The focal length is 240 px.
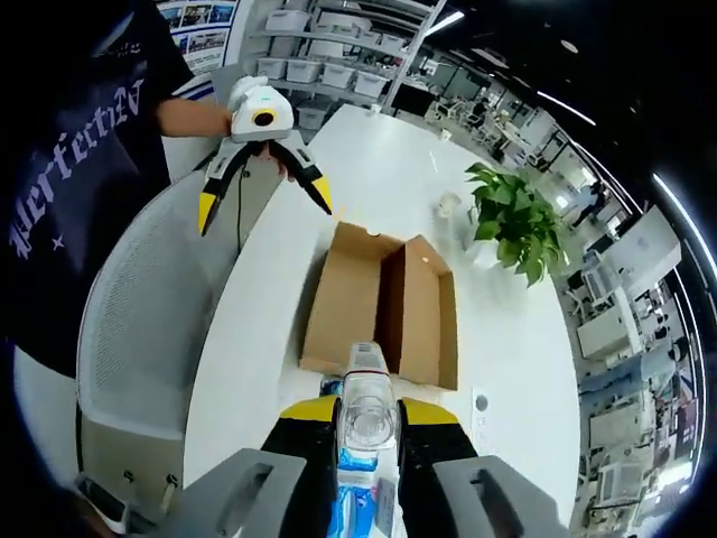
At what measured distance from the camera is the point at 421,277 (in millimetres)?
518

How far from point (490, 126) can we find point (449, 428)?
621.1cm

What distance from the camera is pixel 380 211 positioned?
2.212ft

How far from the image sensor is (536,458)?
421 mm

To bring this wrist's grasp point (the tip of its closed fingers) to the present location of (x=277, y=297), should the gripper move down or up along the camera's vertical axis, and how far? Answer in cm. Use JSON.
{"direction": "up", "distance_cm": 3.8}

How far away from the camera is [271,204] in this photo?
1.822 ft

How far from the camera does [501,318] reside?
62.8cm

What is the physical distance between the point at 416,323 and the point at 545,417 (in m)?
0.568

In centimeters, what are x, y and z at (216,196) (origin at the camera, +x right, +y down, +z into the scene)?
(-17.5, -10.4, 21.2)

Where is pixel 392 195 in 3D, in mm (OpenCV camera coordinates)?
(73, -309, 741)

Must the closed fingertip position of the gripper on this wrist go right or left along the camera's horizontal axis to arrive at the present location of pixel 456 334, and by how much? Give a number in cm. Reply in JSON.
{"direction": "right", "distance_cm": 17.6}

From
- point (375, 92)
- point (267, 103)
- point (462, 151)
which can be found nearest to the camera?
point (267, 103)

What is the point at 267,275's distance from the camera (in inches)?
17.98

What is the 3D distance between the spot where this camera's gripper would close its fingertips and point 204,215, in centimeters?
25.1

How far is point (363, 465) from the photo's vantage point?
0.289 m

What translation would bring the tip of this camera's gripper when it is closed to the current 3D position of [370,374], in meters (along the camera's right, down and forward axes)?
(-0.012, -0.006, 0.002)

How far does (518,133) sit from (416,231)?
6044 mm

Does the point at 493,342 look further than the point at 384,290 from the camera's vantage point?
Yes

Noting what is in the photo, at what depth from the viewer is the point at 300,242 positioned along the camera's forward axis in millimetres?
525

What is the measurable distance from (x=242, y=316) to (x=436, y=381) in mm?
407

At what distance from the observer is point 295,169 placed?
0.867 ft

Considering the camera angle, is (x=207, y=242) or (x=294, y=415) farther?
(x=207, y=242)

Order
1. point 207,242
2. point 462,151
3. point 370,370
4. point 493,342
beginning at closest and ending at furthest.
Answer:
point 370,370 → point 207,242 → point 493,342 → point 462,151

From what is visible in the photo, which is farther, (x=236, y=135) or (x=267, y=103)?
(x=236, y=135)

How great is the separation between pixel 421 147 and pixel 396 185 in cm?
54.1

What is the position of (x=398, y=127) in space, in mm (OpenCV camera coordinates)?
(165, -970, 1175)

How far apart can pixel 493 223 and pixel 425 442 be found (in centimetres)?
57.0
